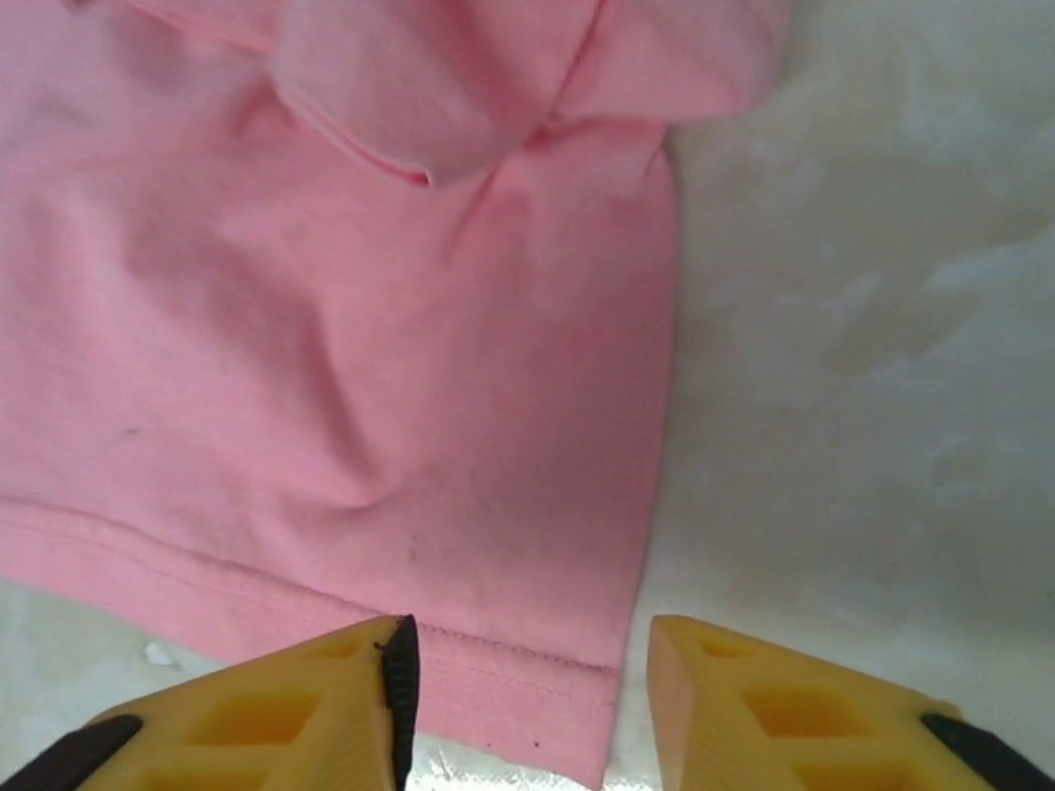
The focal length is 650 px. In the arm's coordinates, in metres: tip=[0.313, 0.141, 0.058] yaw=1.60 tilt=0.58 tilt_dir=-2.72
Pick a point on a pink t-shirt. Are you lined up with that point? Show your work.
Pink t-shirt: pixel (338, 251)
Where the gripper would land: (583, 586)
Gap right in the image: about -0.058 m
Gap up in the image: about 0.077 m
Image right, in the arm's axes = (cos(yaw), sin(yaw)) = (cos(1.60), sin(1.60)) = (-0.029, 1.000)
Image up, in the arm's axes = (-sin(yaw), cos(yaw)) = (-1.000, -0.029)
Move = gap right * image right + gap up * image up = -0.058 * (-0.029, 1.000) + 0.077 * (-1.000, -0.029) = (-0.075, -0.060) m
Target = tip + move = (0.313, 0.141) + (-0.075, -0.060) = (0.238, 0.081) m
Distance to move = sqrt((-0.075)^2 + (-0.060)^2) = 0.096 m
Lined up (within 0.02 m)? 0.096 >= 0.02, so no
